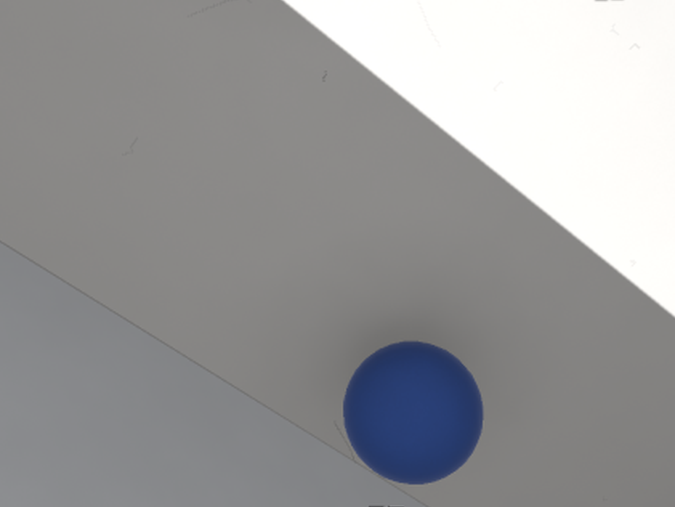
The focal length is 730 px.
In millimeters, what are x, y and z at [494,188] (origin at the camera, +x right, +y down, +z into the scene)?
(47, -19, 218)

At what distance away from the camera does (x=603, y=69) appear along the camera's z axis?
20.4cm

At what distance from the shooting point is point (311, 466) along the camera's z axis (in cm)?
47.3

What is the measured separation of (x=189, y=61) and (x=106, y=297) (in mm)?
80

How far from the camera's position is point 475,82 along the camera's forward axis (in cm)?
20.5

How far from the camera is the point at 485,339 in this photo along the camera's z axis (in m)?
0.240

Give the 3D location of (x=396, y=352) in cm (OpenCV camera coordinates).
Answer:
(1.8, 2.9, 21.8)

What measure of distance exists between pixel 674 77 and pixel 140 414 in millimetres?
315

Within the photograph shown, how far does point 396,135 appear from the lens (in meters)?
0.211

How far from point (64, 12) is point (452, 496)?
0.205 metres

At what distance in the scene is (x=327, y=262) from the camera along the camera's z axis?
0.227 meters

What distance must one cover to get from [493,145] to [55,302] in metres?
0.307

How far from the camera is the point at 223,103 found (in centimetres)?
20.6

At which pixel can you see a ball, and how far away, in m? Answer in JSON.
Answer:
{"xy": [412, 413], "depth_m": 0.204}

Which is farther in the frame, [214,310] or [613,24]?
[214,310]

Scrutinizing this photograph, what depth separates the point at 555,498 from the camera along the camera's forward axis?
0.269 m
